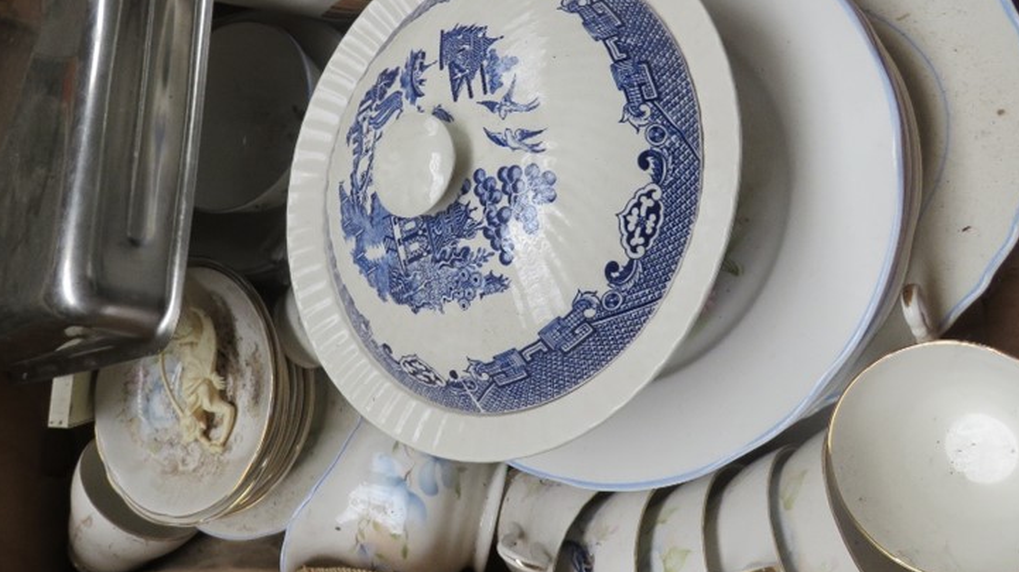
measured depth of the white serving plate at 782,219 = 50.1 cm
camera-to-white ceramic bowl at 513,187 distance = 46.9 cm
the metal container lid at 84,153 to the stacked saucer at 205,408 straight line = 15.4 cm
the stacked saucer at 205,408 depth estimate = 66.1 cm
Euclidean the white serving plate at 782,219–point 590,226 = 9.0 cm
nearer item, the metal container lid at 84,153 vs the white teacup at 943,461 = The white teacup
